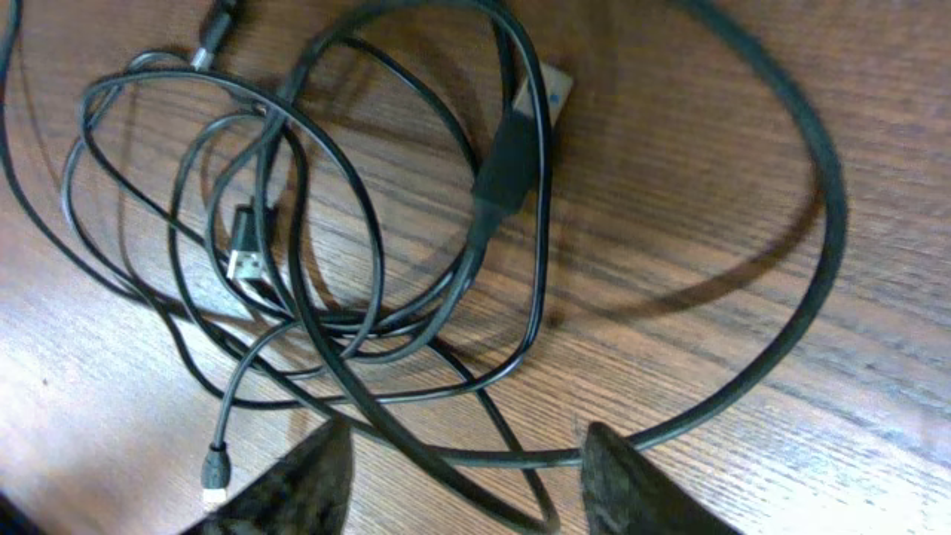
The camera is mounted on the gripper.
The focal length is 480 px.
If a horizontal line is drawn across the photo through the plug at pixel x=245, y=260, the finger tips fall below it.
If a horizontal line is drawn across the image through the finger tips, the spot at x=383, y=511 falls below it.
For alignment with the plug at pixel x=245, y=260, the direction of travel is left.
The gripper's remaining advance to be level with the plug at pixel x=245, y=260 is 9.9 centimetres.
